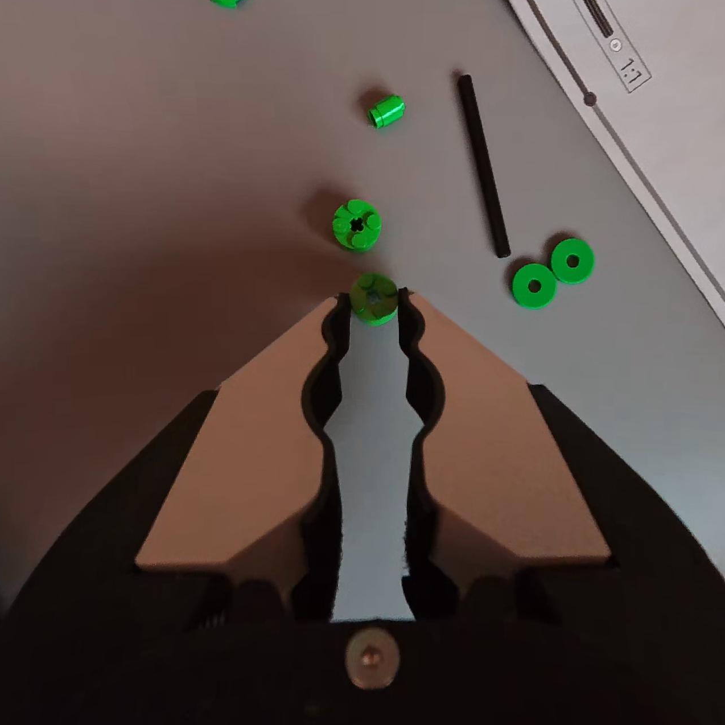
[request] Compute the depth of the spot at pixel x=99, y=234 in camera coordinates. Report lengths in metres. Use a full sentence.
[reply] From the lens, the spot at pixel x=99, y=234 is about 0.154 metres away.
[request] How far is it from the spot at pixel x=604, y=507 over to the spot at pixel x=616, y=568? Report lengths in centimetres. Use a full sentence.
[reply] The real-world distance between the spot at pixel x=604, y=507 and the spot at pixel x=616, y=568 is approximately 1.0 centimetres.
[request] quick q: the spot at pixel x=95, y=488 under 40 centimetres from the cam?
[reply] Yes.
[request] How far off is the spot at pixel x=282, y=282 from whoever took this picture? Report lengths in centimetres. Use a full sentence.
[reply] The spot at pixel x=282, y=282 lies at roughly 15.8 centimetres from the camera.
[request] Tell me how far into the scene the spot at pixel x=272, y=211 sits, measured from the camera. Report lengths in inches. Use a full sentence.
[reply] The camera sees the spot at pixel x=272, y=211 at a depth of 6.1 inches.
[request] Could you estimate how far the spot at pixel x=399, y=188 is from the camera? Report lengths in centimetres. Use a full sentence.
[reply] The spot at pixel x=399, y=188 appears at a camera distance of 15.6 centimetres.
